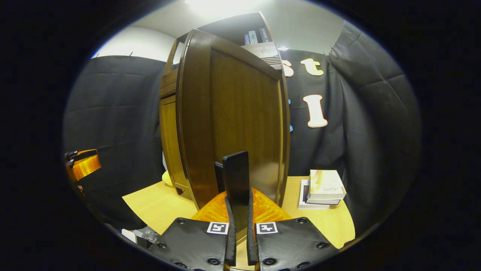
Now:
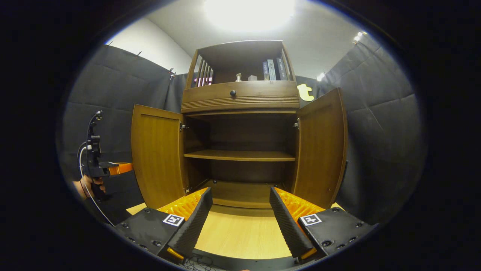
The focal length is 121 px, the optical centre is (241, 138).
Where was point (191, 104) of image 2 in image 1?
[166, 88]
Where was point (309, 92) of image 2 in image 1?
[317, 66]
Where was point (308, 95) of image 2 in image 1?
[316, 69]
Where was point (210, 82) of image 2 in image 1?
hidden
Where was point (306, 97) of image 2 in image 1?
[313, 71]
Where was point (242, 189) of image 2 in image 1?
hidden
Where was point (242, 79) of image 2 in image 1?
hidden
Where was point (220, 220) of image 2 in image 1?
hidden
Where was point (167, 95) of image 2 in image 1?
hidden
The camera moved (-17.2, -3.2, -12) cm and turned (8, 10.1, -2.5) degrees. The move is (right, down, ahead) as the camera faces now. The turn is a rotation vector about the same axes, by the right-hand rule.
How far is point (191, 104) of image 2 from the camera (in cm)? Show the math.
Match in image 1: (166, 88)
Lens distortion: too large to triangulate
Depth by eye ≈ 52.3 cm
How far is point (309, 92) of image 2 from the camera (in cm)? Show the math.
Match in image 1: (317, 66)
Lens distortion: too large to triangulate
Depth by eye ≈ 113.5 cm
